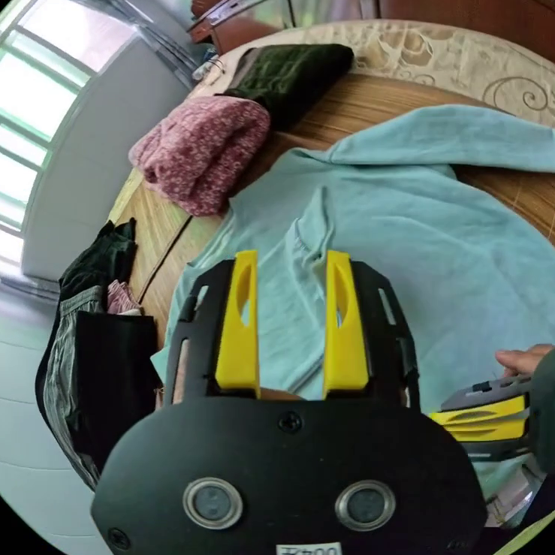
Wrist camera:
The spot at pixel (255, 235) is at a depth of 0.41 metres.
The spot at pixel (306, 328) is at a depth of 0.32 metres.
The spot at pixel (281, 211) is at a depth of 0.39 metres.
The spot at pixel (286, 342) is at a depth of 0.34 metres.
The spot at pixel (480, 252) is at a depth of 0.20 metres.
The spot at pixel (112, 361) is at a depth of 0.48 metres.
